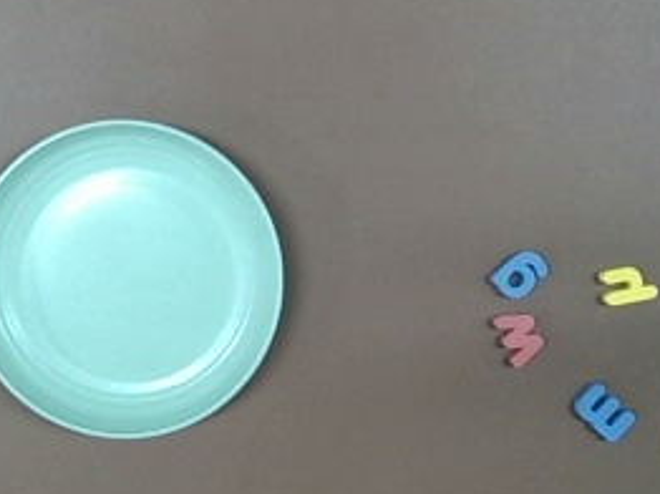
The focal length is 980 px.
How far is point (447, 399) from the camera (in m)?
0.639
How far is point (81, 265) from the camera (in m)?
0.628
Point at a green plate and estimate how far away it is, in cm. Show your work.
Position in the image: (119, 273)
Opposite edges: (122, 122), (122, 437)
Size in pixels = 437 - 122 = 315 px
Real size ≈ 19.7 cm
Distance from the camera = focal length × real size / size in pixels = 980 × 19.7 / 315 = 61.3 cm
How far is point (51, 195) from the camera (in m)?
0.625
